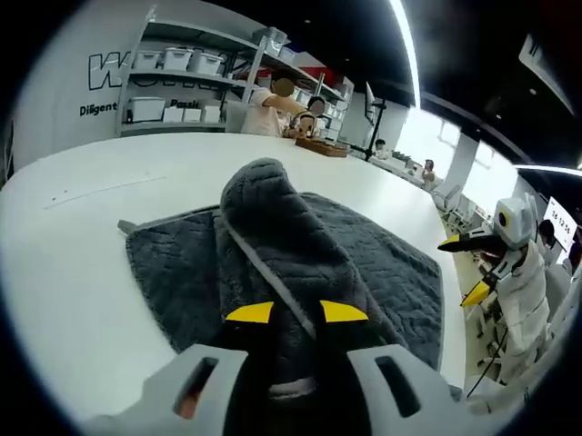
> Going by depth from the camera, is the wooden tray at (320, 146) the nearer one relative to the spot at pixel (438, 102)?
A. Yes B. No
A
> What distance is the spot at pixel (375, 296) from the camera at?
A. 18.8cm B. 3.0cm C. 10.1cm D. 5.5cm
A
> Could you check which is nearer to the camera, the spot at pixel (319, 70) or the spot at pixel (264, 267)?
A. the spot at pixel (264, 267) B. the spot at pixel (319, 70)
A
> What's the range from the camera to the spot at pixel (197, 155)?
A. 461.4cm B. 101.4cm C. 47.5cm D. 216.3cm
C
> need distance the spot at pixel (299, 293) to the wooden tray at (320, 146)
A. 109.5cm B. 184.1cm
A
> From where the camera stands, is the spot at pixel (351, 186) or the spot at pixel (299, 293) closer?
A. the spot at pixel (299, 293) B. the spot at pixel (351, 186)
A
> How far is the spot at pixel (351, 186) from the spot at pixel (319, 70)?
A. 311.7cm B. 459.3cm
B
